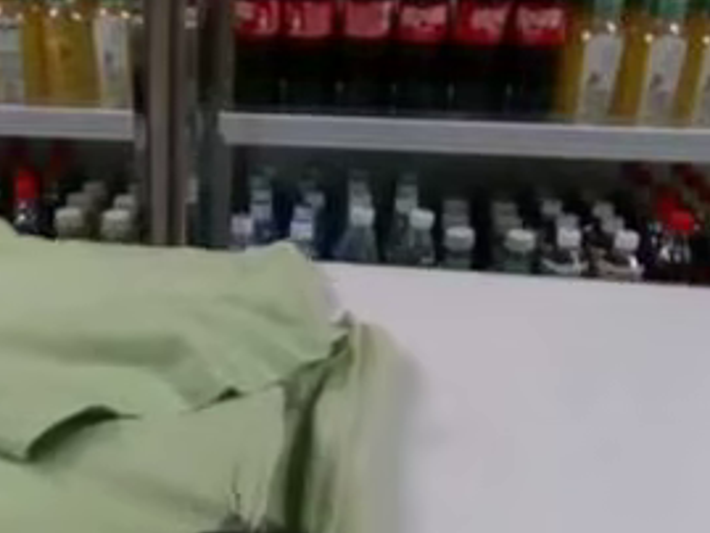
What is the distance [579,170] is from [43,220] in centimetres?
81.6

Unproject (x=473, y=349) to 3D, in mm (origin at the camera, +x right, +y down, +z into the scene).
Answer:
(53, 39, 409)

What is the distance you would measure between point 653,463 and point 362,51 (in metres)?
0.903

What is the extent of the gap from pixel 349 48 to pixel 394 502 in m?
0.938

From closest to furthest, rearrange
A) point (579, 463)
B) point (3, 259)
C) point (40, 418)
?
point (40, 418)
point (579, 463)
point (3, 259)

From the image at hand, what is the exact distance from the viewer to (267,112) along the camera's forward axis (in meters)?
1.161

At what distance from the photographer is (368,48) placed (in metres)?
1.162

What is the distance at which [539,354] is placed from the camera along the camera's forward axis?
1.340ft

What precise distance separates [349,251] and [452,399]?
86.7cm

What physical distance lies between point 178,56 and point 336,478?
0.854m

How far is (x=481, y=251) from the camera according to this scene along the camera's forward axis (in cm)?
131.8

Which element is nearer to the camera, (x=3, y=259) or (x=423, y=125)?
(x=3, y=259)

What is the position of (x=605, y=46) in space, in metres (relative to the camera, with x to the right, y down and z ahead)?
(0.300, -0.265, 1.153)

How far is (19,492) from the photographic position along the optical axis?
26.4 centimetres

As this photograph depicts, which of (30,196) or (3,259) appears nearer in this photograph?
(3,259)

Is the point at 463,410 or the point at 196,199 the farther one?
the point at 196,199

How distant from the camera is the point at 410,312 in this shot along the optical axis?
44.0cm

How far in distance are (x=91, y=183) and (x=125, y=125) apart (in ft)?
0.731

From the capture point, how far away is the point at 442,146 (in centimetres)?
116.6

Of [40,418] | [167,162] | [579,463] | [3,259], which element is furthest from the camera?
[167,162]

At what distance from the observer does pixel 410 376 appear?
14.98 inches

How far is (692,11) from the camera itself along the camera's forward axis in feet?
3.823

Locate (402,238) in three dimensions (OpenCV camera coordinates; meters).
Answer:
(0.060, -0.036, 1.232)
